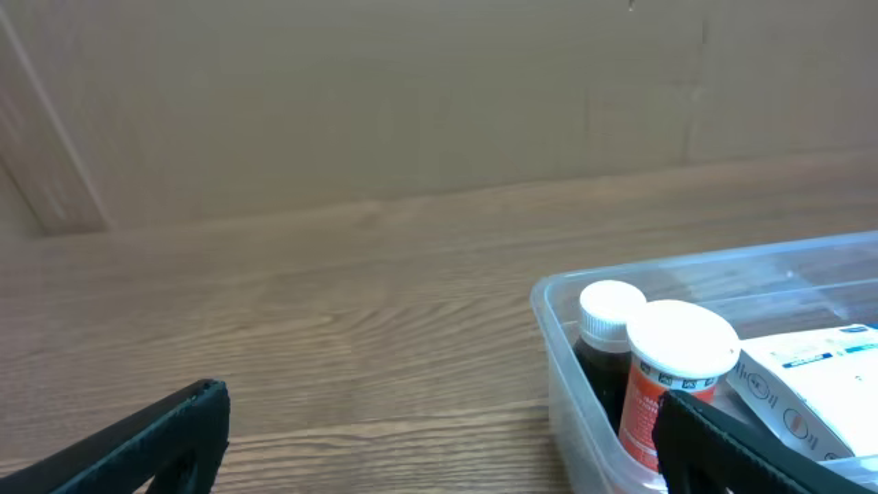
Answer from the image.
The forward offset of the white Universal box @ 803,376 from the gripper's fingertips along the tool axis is 11.7 centimeters.
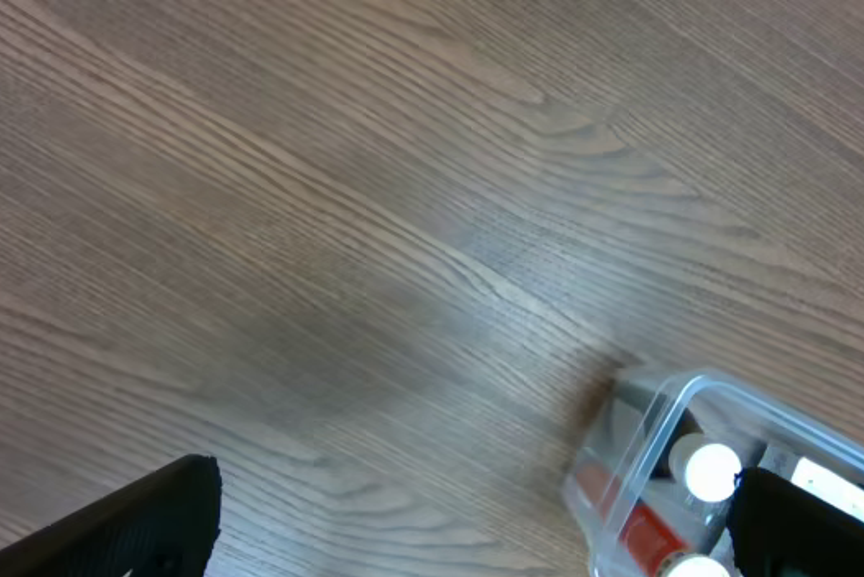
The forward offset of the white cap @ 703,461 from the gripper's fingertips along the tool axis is 12.9 centimeters.
